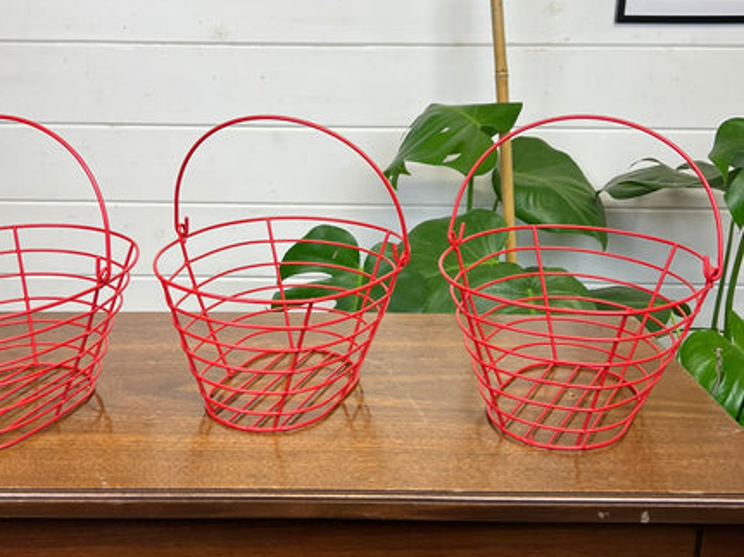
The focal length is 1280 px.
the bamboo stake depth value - 1.59 m.
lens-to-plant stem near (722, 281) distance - 1.60 m.
